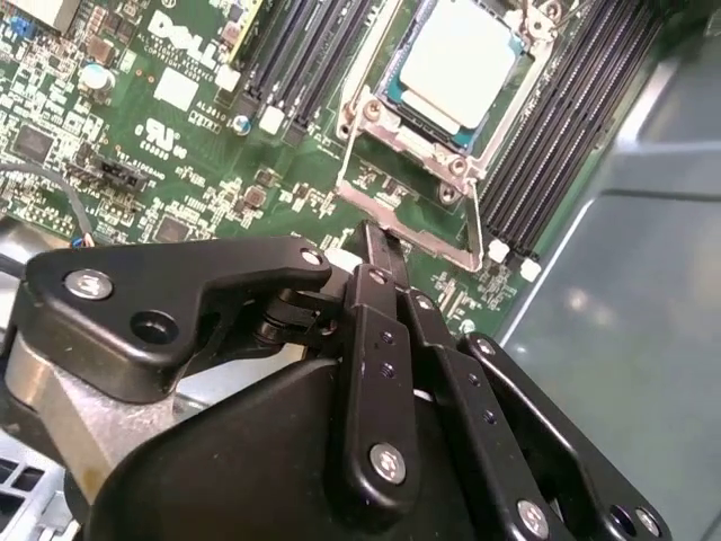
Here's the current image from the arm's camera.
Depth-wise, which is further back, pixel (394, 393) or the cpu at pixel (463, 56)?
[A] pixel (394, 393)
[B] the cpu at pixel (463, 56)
B

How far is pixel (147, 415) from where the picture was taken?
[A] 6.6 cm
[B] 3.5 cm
A

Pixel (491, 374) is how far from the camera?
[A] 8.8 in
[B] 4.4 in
B

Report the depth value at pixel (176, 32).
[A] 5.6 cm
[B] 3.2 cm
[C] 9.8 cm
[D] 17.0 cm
D

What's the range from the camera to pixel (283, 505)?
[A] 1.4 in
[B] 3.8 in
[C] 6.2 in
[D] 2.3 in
D

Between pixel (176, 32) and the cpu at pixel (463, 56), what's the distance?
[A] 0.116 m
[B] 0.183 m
A

